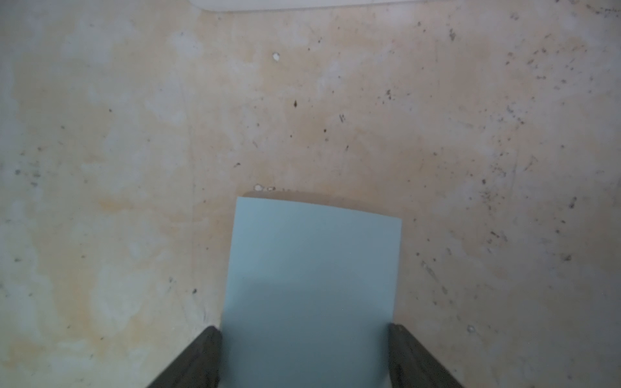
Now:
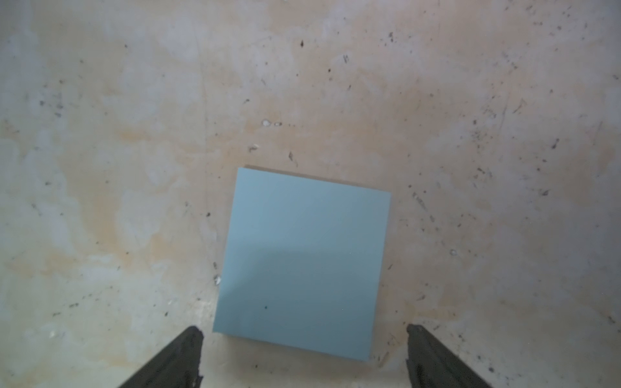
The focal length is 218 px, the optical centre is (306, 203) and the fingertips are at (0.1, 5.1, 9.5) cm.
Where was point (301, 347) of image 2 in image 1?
out of view
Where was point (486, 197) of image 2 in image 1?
[503, 264]
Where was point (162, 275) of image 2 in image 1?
[141, 364]
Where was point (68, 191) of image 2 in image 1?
[39, 268]
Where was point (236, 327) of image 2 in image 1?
out of view
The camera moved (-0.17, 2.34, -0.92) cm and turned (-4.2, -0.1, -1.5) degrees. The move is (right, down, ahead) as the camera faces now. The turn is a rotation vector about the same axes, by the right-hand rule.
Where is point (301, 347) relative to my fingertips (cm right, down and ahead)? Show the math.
Same point in image 1: out of view, so can't triangulate
Estimated depth ≈ 9.9 cm
Right of the camera ≈ -0.2 cm
Down from the camera ≈ 6.1 cm
From the fingertips = (right, down, depth) - fingertips = (-0.2, 6.1, 9.9) - (0.1, 5.1, 9.5) = (-0.3, 1.0, 0.4) cm
If I closed now, would that point be between the fingertips? maybe
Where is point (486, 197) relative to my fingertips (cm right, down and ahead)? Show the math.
Same point in image 1: (503, 264)
Lens distortion: small
Corrected for the turn = (503, 264) rotated by (4.2, 0.1, 1.5) degrees = (499, 252)
Parallax in y = 252 - 197 = 55 px
Pixels from centre = 252 - 203 = 49 px
Depth = (focal length · move down - pixels from centre · move ahead) / parallax = (218 · 2.34 - 49 · (-0.92)) / 55 = (510.12 - (-45.08)) / 55 = 555.2 / 55 = 10.1 cm
Right of the camera = (x - centre x) · depth / focal length = (486 - 306) · 10.1 / 218 = 8.3 cm
Down from the camera = (y - centre y) · depth / focal length = (197 - 203) · 10.1 / 218 = -0.3 cm
From the fingertips = (right, down, depth) - fingertips = (8.3, -0.3, 10.1) - (0.1, 5.1, 9.5) = (8.2, -5.4, 0.6) cm
If I closed now, would that point be between the fingertips? no
